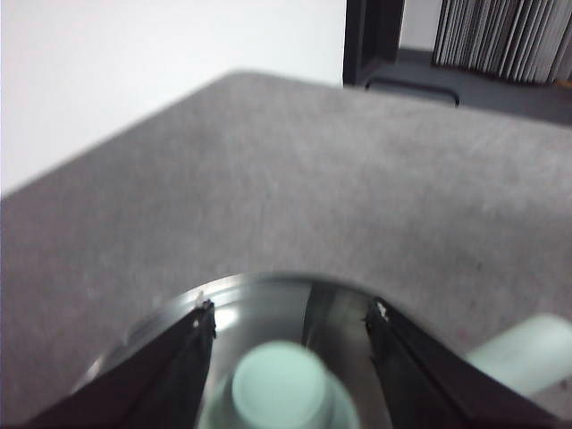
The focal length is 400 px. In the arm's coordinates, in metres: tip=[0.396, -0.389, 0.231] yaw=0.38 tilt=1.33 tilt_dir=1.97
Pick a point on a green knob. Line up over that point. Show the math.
Green knob: pixel (279, 386)
Spot straight below the gripper: (298, 337)
Error right in the image ≈ -0.006 m
Error up in the image ≈ -0.017 m
Image right, in the arm's axes = (cos(yaw), sin(yaw)) = (cos(0.38), sin(0.38)) = (0.929, 0.371)
Image up, in the arm's axes = (-sin(yaw), cos(yaw)) = (-0.371, 0.929)
Move = error right × image right + error up × image up = -0.006 × (0.929, 0.371) + (-0.017) × (-0.371, 0.929) = (0.001, -0.018) m
Goal = tip + move = (0.396, -0.389) + (0.001, -0.018) = (0.397, -0.407) m
Length of the move = √(0.001² + (-0.018)²) = 0.018 m
Lined up already (within 0.02 m)? 0.018 < 0.02, so yes
